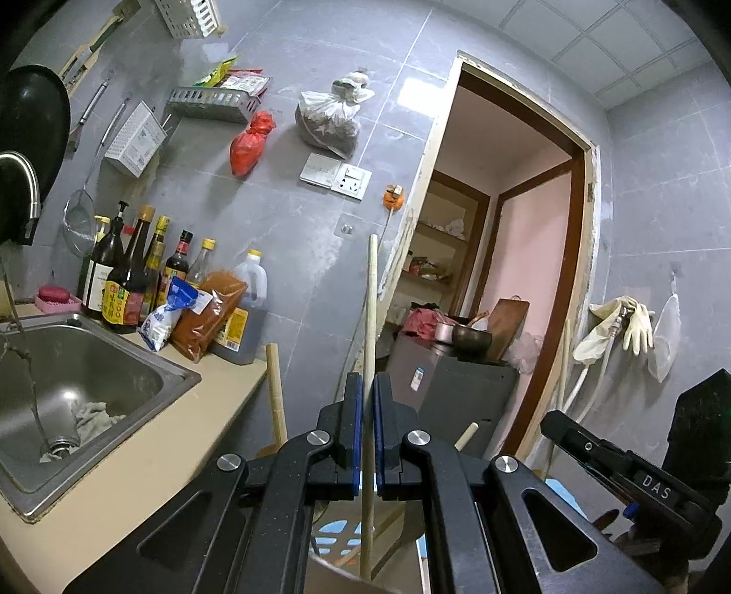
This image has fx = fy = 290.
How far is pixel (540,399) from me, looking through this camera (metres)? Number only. 0.879
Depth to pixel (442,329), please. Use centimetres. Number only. 154.8
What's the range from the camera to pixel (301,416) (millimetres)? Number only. 702
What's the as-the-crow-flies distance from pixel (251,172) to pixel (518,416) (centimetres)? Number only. 124.5
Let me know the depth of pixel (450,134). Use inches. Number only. 71.6
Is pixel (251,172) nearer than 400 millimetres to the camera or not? no
